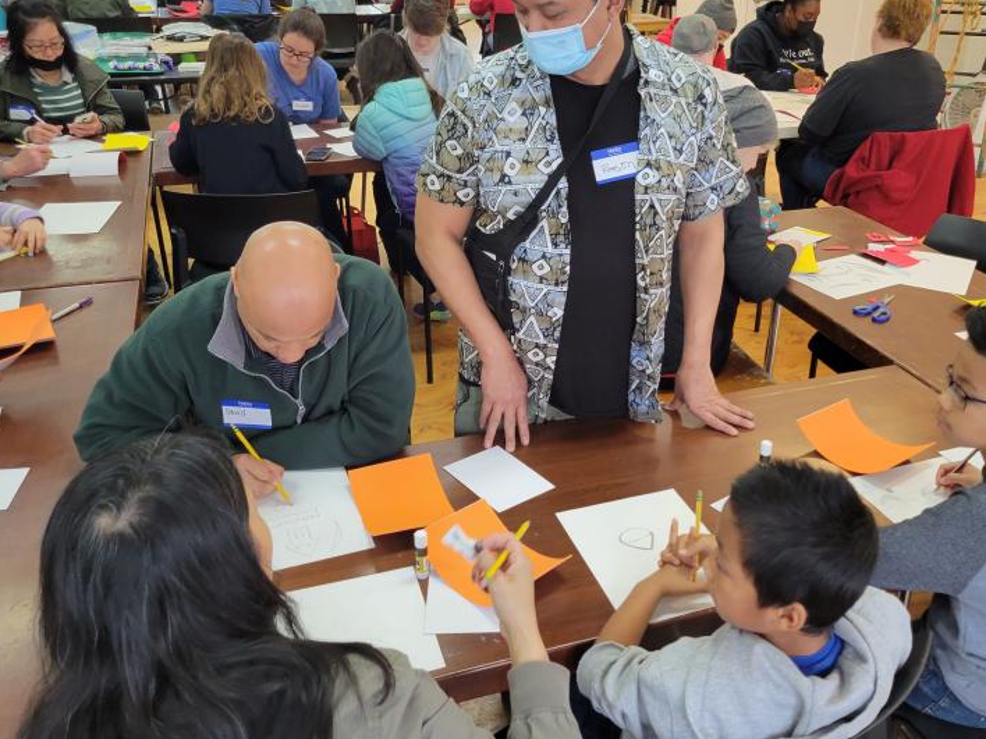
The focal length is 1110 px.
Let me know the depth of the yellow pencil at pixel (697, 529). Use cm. 146.0 cm
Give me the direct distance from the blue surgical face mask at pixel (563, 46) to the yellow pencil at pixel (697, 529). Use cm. 67.3 cm
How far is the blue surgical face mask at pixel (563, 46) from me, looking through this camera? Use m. 1.506 m
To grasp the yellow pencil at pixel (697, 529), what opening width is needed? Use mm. 6 mm
